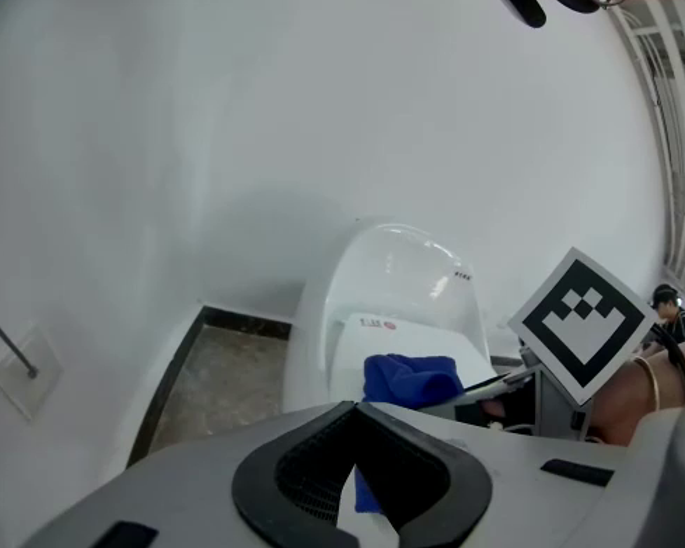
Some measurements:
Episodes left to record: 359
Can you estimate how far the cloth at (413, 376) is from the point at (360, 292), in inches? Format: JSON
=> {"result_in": 8.6}
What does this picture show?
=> It shows a gripper's view of a shiny white chair with a bunched-up blue cloth by a plain wall, and a black and white marker off to the right.
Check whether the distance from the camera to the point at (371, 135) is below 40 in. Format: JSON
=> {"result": true}
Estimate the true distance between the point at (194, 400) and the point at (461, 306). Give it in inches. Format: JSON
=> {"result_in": 31.5}
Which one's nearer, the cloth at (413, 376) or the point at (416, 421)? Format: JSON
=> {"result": "point at (416, 421)"}
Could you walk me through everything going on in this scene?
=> A gripper with dark, open-looking fingers points toward a glossy white chair against a pale wall, with a crumpled blue cloth in front of it. On the right there is a black and white square marker, part of someone's arm, and a person in a dark cap farther back. A bare floor with a dark baseboard shows in the corner on the left.
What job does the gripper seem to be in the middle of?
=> Handling a blue cloth
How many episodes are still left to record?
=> There are 359 episodes left to record.
